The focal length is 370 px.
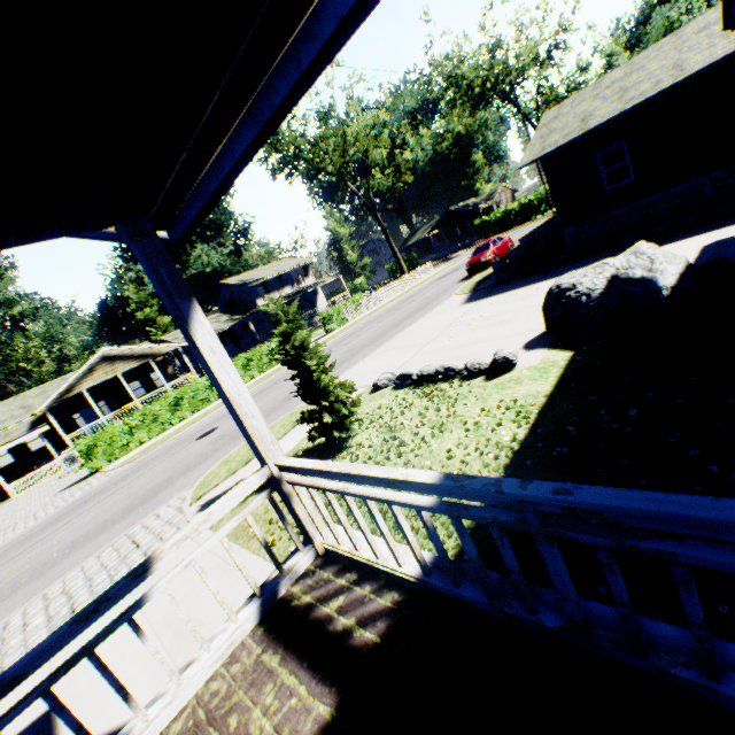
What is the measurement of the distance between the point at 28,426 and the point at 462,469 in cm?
3313

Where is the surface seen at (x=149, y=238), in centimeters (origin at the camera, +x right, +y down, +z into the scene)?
(-179, -106, 302)

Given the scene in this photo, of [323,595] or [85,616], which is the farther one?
[323,595]

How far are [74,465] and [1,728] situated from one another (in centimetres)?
3120

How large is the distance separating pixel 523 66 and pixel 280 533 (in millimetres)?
63520

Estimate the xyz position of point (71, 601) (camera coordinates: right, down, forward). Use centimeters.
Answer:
(-584, 461, 725)

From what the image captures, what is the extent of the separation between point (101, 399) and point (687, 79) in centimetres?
4000

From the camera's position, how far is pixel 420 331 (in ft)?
52.1

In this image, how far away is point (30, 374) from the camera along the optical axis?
73.1 meters

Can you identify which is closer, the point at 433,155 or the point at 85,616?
the point at 85,616

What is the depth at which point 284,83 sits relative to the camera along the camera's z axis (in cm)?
204

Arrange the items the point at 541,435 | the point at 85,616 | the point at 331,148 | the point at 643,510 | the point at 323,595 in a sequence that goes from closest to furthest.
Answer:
the point at 643,510, the point at 85,616, the point at 323,595, the point at 541,435, the point at 331,148

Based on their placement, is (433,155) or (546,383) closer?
(546,383)

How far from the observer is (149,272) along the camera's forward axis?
121 inches

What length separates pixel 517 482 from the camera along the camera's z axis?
5.89ft

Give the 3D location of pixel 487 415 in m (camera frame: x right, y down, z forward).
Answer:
(2.22, 0.88, 6.80)

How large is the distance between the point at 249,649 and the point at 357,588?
989mm

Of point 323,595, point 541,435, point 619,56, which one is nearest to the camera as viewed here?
point 323,595

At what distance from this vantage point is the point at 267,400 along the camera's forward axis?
17203mm

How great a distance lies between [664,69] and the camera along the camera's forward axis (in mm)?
13672

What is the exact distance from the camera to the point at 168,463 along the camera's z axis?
1444cm

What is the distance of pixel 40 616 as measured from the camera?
23.8 ft

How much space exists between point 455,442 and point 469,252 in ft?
146
